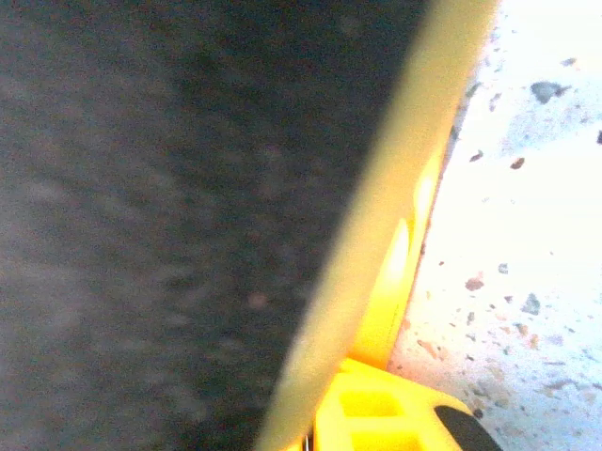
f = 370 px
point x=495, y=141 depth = 6.3 centimetres
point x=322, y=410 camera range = 6.1 centimetres
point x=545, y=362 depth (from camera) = 6.5 centimetres
